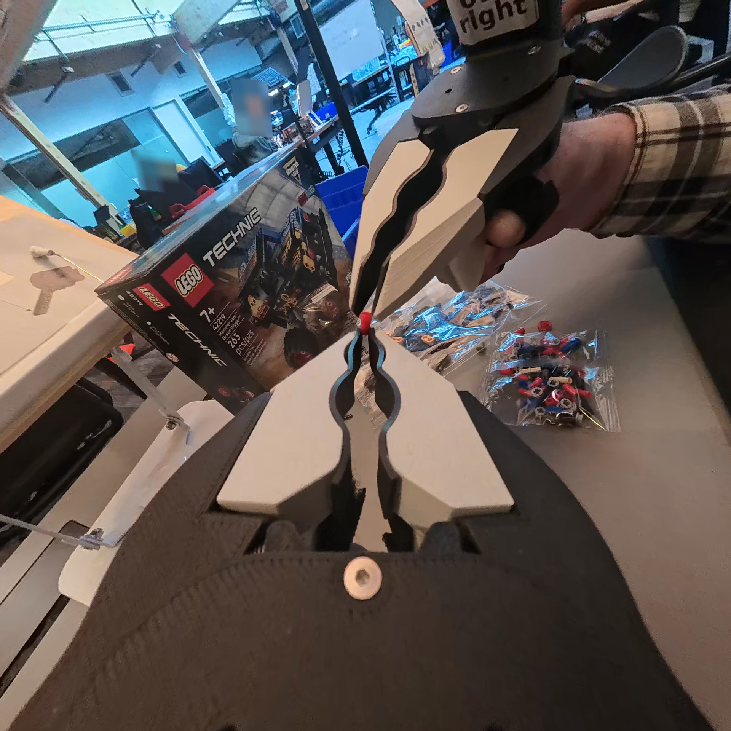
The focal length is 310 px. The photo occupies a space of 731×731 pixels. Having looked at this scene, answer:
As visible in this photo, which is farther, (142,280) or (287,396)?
(142,280)

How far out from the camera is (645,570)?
0.15m

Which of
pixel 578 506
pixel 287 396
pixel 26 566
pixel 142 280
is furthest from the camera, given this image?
pixel 26 566

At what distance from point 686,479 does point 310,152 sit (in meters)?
3.39

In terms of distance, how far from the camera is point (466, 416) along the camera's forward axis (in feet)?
0.28

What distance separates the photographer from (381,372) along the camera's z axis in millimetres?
104

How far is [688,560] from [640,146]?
231mm

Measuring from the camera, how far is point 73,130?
4.92 meters

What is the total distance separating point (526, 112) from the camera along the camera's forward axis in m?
0.14

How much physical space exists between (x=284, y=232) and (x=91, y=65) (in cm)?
771.5

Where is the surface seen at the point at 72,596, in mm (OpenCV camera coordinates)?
(-277, 218, 289)

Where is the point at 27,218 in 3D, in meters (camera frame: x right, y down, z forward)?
(-0.333, -0.145, 0.302)

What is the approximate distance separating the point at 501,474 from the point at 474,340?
0.24 metres

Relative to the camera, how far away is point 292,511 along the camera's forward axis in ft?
0.21

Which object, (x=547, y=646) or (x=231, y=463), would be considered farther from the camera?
(x=231, y=463)

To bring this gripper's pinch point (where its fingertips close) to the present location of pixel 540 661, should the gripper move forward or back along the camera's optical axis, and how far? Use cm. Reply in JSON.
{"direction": "back", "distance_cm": 11.1}

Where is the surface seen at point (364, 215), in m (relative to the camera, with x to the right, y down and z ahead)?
(0.000, -0.075, 0.154)

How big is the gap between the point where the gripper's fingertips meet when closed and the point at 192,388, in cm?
42.7

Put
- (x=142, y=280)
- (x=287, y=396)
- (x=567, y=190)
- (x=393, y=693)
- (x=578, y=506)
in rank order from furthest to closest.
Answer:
(x=142, y=280) > (x=567, y=190) > (x=287, y=396) > (x=578, y=506) > (x=393, y=693)

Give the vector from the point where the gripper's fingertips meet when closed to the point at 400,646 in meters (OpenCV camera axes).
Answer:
(0.005, 0.054, -0.109)

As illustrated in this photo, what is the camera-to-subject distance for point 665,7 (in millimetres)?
969

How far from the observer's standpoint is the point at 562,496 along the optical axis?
2.57 inches

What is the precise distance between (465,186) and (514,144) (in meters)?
0.03

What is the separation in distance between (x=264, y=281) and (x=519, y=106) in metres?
0.23

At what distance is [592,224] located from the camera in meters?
0.21

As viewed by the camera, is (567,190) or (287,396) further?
(567,190)

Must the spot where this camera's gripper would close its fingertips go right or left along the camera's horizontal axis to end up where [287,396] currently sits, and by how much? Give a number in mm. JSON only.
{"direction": "left", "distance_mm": 24}
